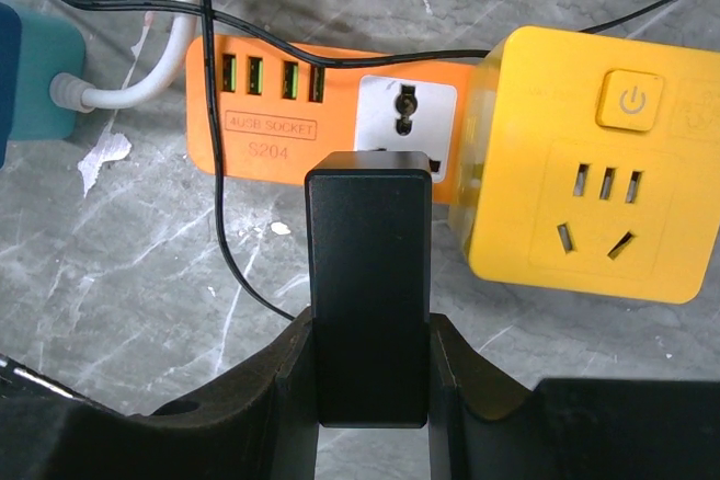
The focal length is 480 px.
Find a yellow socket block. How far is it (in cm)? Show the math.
Location: (607, 120)
Endpoints: (585, 291), (621, 39)
Size in the image = √((621 − 585)² + (291 − 39)²) = 255 px
Real size ≈ 5.8 cm
Depth = focal length × real size / size in the image = 480 × 5.8 / 255 = 10.9 cm
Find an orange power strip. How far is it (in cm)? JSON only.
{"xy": [304, 112], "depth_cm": 16.7}
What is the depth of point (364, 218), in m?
0.12
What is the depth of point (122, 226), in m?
0.22
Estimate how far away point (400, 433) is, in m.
0.24
